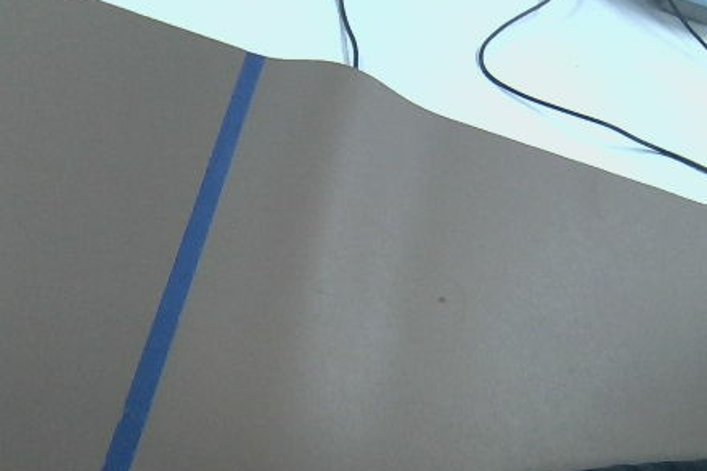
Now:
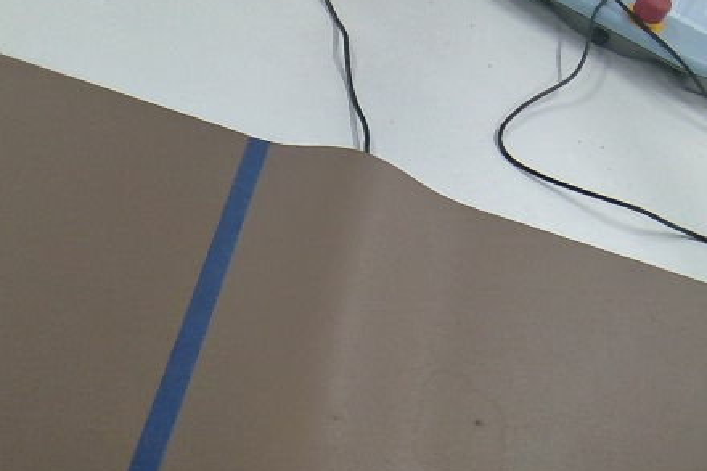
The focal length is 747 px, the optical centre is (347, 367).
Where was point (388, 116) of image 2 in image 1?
[376, 31]
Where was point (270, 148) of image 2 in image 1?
[266, 62]
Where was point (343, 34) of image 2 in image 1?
out of view
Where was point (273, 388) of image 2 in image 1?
[269, 267]
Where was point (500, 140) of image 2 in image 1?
[481, 57]
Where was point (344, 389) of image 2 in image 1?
[329, 270]
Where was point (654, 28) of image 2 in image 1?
out of view
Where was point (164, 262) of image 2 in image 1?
[175, 160]
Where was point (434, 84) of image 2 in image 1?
[421, 3]
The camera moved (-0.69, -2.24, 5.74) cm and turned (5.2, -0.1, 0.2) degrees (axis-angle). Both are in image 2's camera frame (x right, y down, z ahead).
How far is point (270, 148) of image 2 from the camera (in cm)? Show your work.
Match in image 1: (266, 62)
Lens distortion: small
Corrected for the turn = (266, 62) rotated by (-5.2, 0.1, -0.2) degrees = (269, 139)
Parallax in y = 139 − 148 = -9 px, too small to triangulate
Estimated depth ≈ 34.9 cm
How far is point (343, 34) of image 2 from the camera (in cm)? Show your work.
Match in image 1: out of view, so can't triangulate
Estimated depth ≈ 57.4 cm
